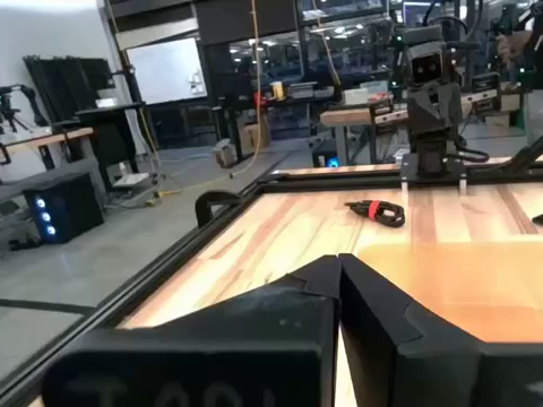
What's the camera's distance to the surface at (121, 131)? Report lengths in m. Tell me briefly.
Somewhere near 4.22 m.
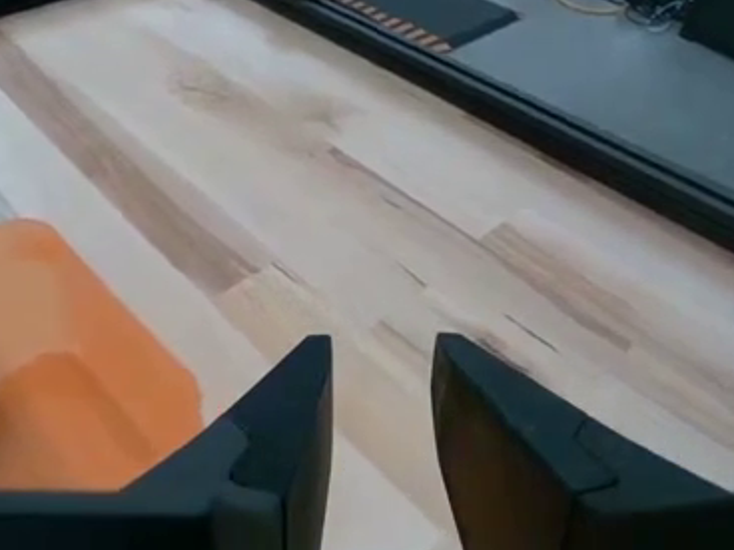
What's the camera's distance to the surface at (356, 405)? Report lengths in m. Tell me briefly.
Somewhere near 0.27 m.
